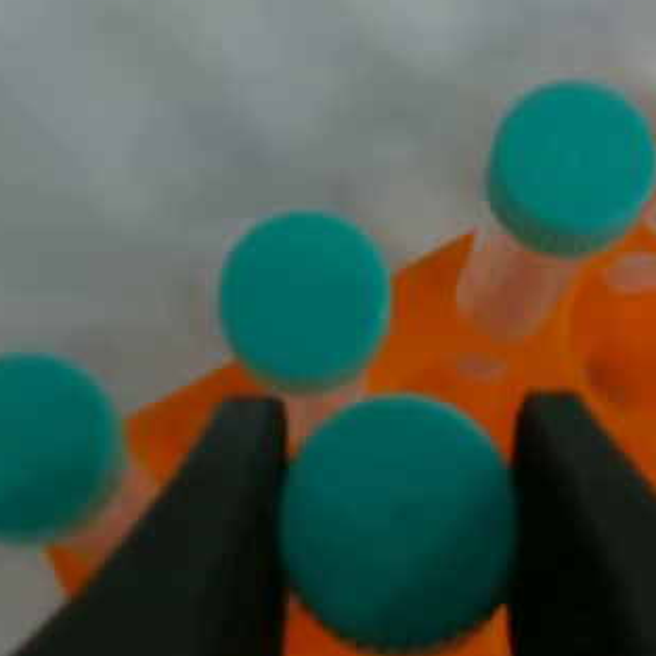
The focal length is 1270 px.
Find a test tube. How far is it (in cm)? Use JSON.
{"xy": [399, 527], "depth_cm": 10.8}
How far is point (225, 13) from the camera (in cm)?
27.6
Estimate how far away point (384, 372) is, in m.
0.204
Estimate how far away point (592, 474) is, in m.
0.102
